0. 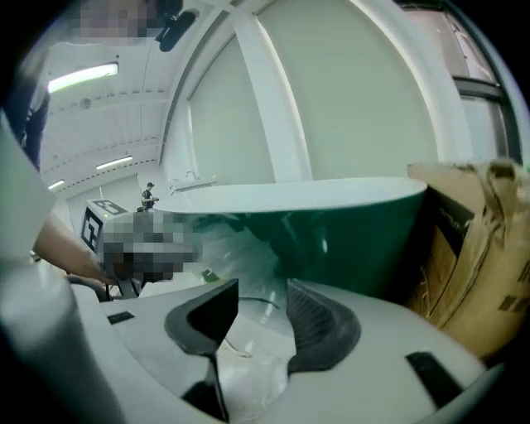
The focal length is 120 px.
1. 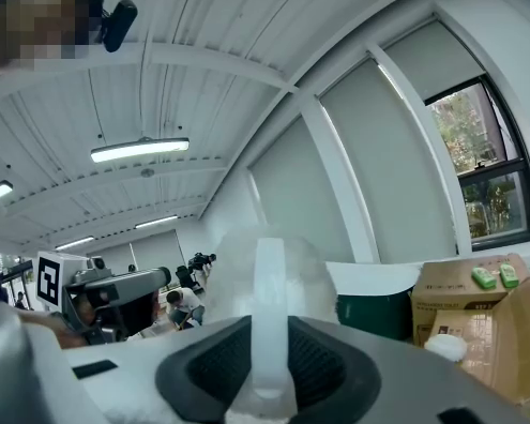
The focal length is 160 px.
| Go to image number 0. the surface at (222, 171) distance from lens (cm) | 140.8 |
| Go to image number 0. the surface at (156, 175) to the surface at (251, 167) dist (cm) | 454.9 |
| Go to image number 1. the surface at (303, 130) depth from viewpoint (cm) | 192.3 |
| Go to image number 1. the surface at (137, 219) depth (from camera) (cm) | 352.2 |
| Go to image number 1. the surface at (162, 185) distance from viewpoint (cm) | 298.6 |
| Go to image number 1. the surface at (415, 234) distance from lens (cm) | 110.2 |
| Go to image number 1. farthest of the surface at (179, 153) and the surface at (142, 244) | surface at (142, 244) |
